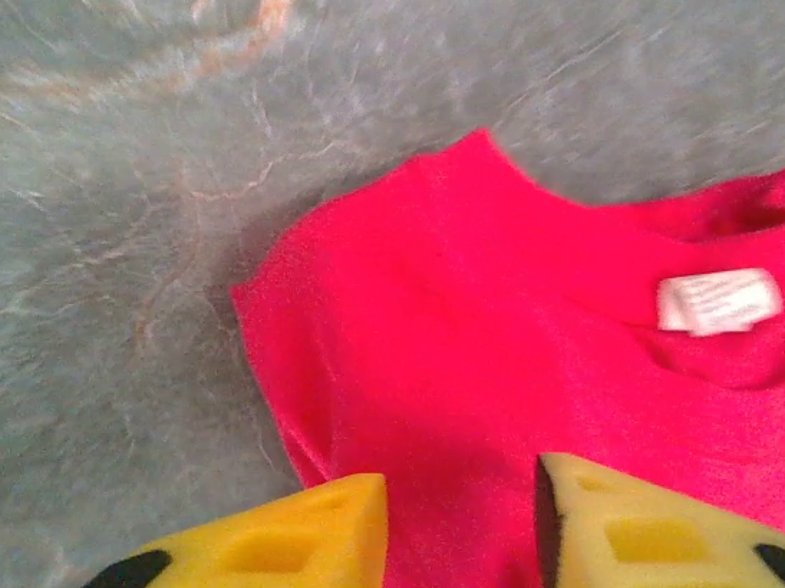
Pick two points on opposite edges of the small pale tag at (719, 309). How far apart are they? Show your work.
True span ≈ 1.8 cm
Endpoints: (716, 273), (722, 332)
Span in the image = √((722 - 716)² + (332 - 273)²) = 59 px
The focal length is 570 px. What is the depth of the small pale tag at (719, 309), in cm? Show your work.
Distance from the camera = focal length · true span / span in the image = 570 · 1.8 / 59 = 17.4 cm
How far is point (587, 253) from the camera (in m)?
0.167
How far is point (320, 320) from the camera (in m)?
0.132
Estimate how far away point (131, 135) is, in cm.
12.4
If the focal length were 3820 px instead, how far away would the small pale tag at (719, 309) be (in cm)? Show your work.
Distance from the camera = focal length · true span / span in the image = 3820 · 1.8 / 59 = 116.5 cm
